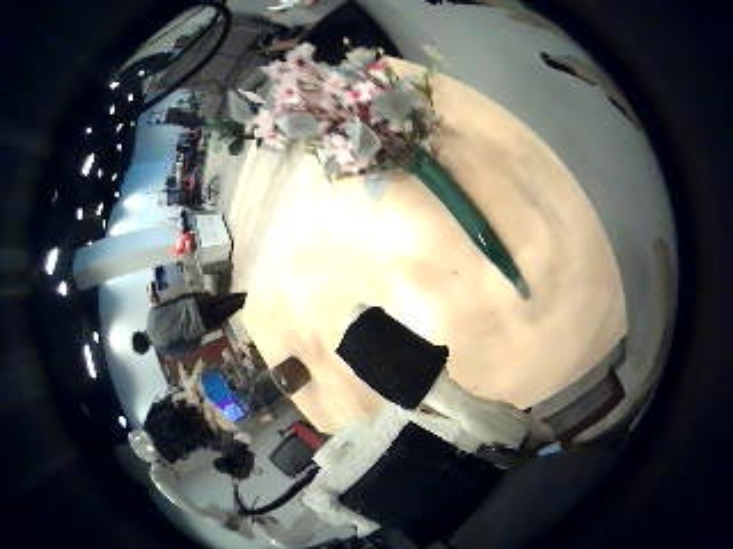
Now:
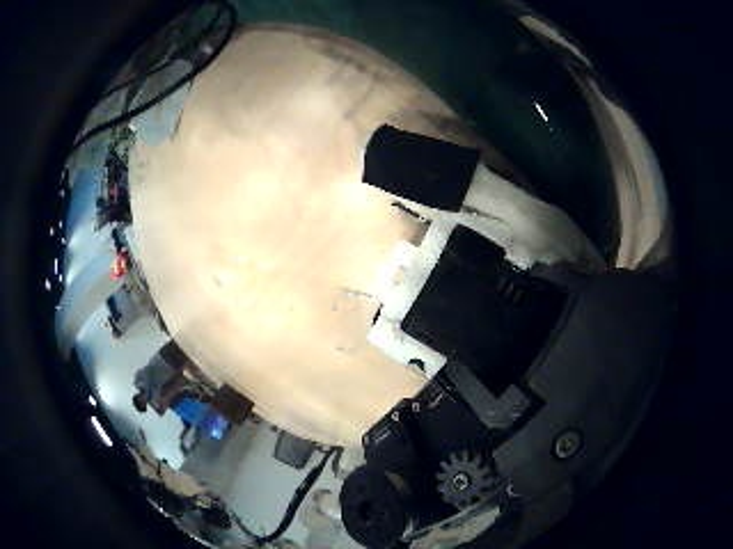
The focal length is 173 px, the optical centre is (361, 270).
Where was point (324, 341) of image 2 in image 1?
[431, 292]
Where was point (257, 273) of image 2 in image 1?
[415, 264]
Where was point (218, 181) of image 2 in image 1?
[410, 233]
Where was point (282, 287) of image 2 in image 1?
[424, 269]
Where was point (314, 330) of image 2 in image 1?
[429, 287]
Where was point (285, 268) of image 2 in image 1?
[428, 263]
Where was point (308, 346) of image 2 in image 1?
[422, 296]
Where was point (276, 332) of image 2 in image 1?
[409, 290]
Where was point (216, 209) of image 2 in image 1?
[405, 240]
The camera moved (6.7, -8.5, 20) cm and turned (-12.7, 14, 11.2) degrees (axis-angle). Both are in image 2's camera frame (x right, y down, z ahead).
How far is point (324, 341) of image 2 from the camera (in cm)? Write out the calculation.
In image 1: (431, 292)
Lens distortion: small
Corrected for the turn = (431, 292) rotated by (12.7, -14, -11.2) degrees = (385, 244)
Parallax in y = 244 − 341 = -97 px
Pixels from centre = 244 − 270 = -26 px
Depth = (focal length × move down − pixels from centre × move ahead) / parallax = (173 × (-8.5) − (-26) × 20) / (-97) = (-1470.5 − (-520)) / (-97) = -950.5 / (-97) = 9.8 cm
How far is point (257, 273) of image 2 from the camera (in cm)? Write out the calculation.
In image 1: (415, 264)
Lens distortion: too large to triangulate
Depth ≈ 8.5 cm
